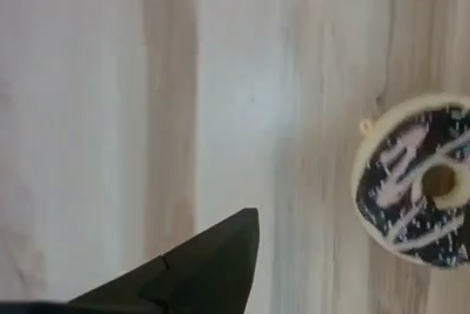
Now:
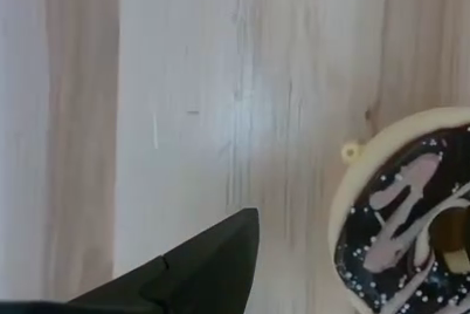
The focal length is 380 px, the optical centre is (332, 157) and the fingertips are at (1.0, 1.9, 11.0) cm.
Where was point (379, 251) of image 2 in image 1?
[387, 192]
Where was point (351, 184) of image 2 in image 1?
[366, 150]
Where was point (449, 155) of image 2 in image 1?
[433, 126]
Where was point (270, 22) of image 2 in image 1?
[306, 31]
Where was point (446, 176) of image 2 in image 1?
[431, 141]
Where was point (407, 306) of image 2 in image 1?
[406, 230]
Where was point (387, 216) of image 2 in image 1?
[391, 168]
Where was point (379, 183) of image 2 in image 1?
[386, 145]
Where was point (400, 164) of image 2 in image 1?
[400, 133]
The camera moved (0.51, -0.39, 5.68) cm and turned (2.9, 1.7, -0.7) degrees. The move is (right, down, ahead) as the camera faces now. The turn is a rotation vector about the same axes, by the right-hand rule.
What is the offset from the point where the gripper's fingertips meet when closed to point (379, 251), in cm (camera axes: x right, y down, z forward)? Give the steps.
In image 1: (387, 192)
Lens distortion: small
Without the rotation = (387, 192) rotated by (-2.9, -1.7, 0.7) degrees = (375, 212)
Parallax in y = 212 - 251 = -39 px
Pixels from centre = 212 - 157 = 55 px
Depth = (focal length * move down - pixels from centre * move ahead) / parallax = (380 * (-0.39) - 55 * 5.68) / (-39) = (-148.2 - 312.4) / (-39) = -460.6 / (-39) = 11.8 cm
Right of the camera = (x - centre x) * depth / focal length = (379 - 332) * 11.8 / 380 = 1.5 cm
Down from the camera = (y - centre y) * depth / focal length = (251 - 157) * 11.8 / 380 = 2.9 cm
Offset = (right, down, depth) - fingertips = (1.5, 2.9, 11.8) - (1.0, 1.9, 11.0) = (0.5, 1.0, 0.8) cm
If I closed now, would that point be between the fingertips? maybe
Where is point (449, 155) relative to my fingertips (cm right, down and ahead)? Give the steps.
In image 1: (433, 126)
Lens distortion: small
Without the rotation = (433, 126) rotated by (-2.9, -1.7, 0.7) degrees = (421, 147)
Parallax in x = 421 - 449 = -28 px
Pixels from centre = 421 - 332 = 89 px
Depth = (focal length * move right - pixels from centre * move ahead) / parallax = (380 * 0.51 - 89 * 5.68) / (-28) = (193.8 - 505.52) / (-28) = -311.72 / (-28) = 11.1 cm
Right of the camera = (x - centre x) * depth / focal length = (449 - 332) * 11.1 / 380 = 3.4 cm
Down from the camera = (y - centre y) * depth / focal length = (155 - 157) * 11.1 / 380 = -0.1 cm
Offset = (right, down, depth) - fingertips = (3.4, -0.1, 11.1) - (1.0, 1.9, 11.0) = (2.4, -2.0, 0.1) cm
If I closed now, would that point be between the fingertips? maybe
